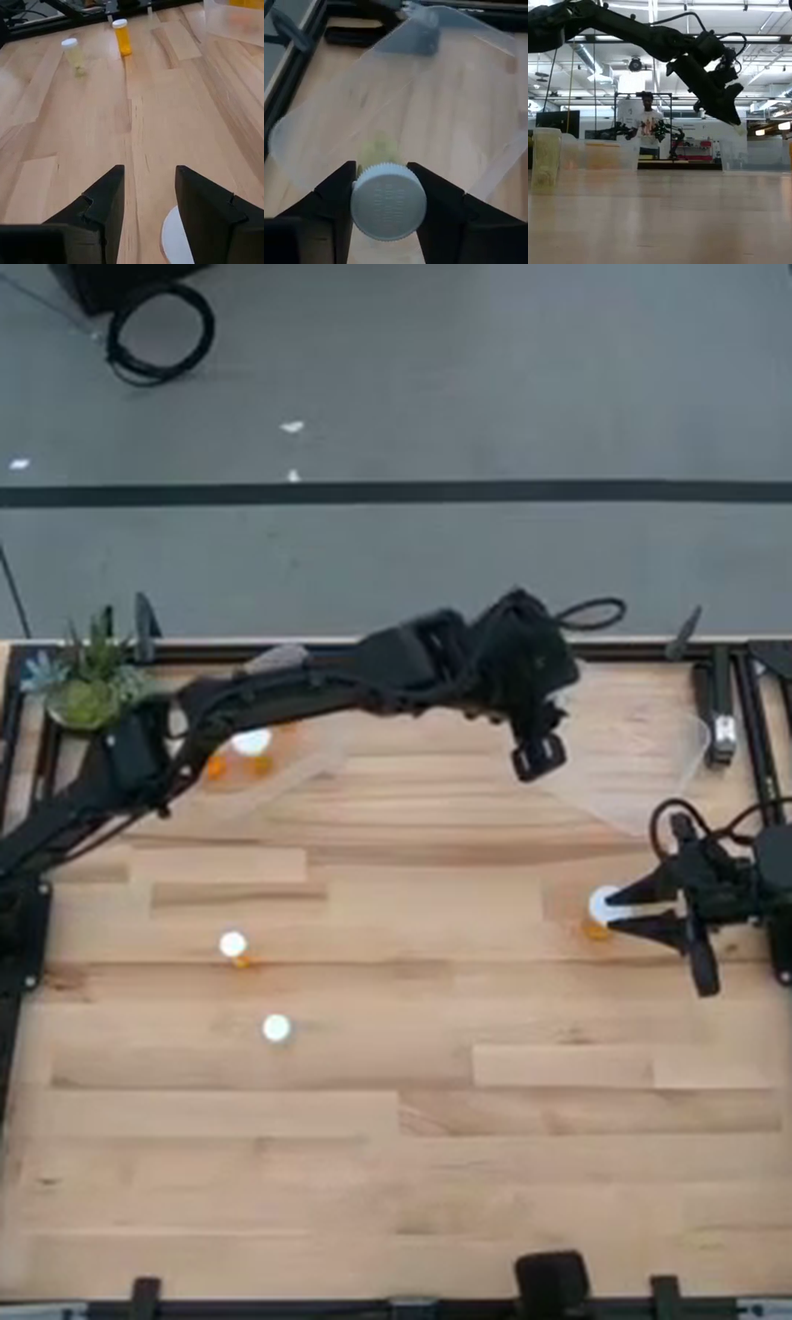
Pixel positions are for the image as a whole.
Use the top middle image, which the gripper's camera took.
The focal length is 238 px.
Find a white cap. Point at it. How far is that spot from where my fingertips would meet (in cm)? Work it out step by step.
Where the fingertips would meet: pixel (386, 175), depth ≈ 11.0 cm
White cap: pixel (389, 199), depth ≈ 7.5 cm
Forward = object depth − fingertip depth = 7.5 − 11.0 = -3.5 cm
Right of the fingertips ≈ -0.2 cm
Down from the fingertips ≈ 0.2 cm
Straight-line distance = √(forward² + right² + down²) = √((-3.5)² + (-0.2)² + 0.2²) = 3.5 cm
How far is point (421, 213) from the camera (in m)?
0.077
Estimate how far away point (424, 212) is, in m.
0.077
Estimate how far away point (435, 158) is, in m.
0.215
